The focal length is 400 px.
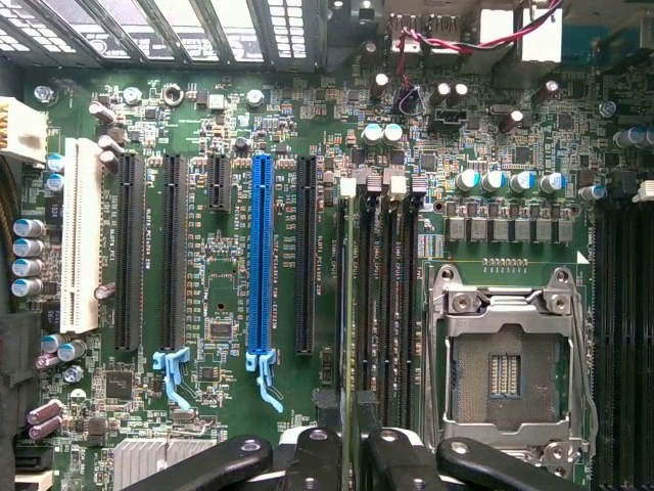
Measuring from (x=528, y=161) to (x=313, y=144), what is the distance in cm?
10.5

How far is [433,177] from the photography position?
19.4cm

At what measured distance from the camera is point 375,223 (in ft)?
0.625

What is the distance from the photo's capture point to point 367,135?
18.5 centimetres

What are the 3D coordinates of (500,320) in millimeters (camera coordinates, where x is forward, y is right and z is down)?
(185, 80, 32)

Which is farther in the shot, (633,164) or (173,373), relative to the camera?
(633,164)

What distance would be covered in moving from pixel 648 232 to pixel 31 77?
0.307 metres

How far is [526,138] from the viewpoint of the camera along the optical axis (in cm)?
19.5

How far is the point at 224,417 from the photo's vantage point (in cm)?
19.0

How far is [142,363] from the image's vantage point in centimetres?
19.0

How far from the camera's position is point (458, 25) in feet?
0.584

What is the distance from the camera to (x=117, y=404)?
0.189 meters

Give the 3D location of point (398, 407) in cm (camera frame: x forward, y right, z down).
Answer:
(18.9, 3.4, 7.4)

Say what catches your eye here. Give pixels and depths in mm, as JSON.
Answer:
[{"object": "CPU socket", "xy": [508, 358], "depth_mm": 191}]

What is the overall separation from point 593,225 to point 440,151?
0.273 feet

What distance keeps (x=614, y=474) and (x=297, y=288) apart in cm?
17.6
